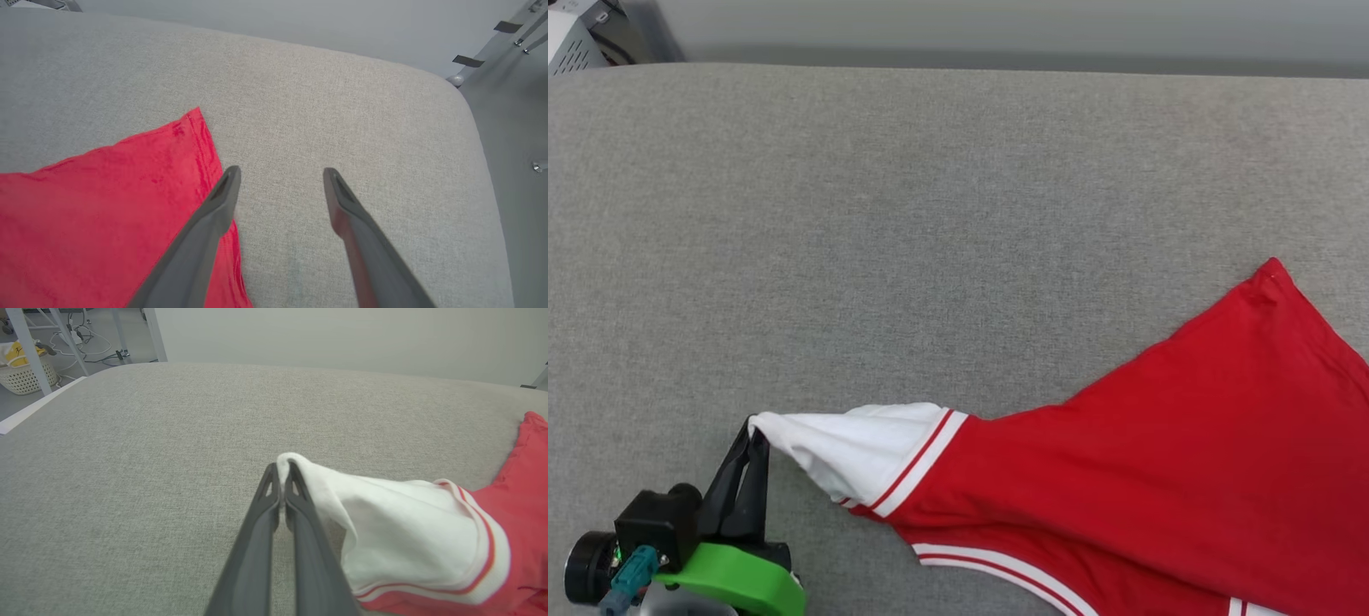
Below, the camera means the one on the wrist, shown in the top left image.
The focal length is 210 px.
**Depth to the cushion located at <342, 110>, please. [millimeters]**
It's about 297 mm away.

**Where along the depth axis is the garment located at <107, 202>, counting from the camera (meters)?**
It's 0.223 m away.

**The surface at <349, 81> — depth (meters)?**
Roughly 0.329 m.

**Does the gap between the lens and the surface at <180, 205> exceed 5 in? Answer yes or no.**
yes

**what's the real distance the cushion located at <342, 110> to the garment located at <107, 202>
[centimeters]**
Around 30.7 cm, point to point.

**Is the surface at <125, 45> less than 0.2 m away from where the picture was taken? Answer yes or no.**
no

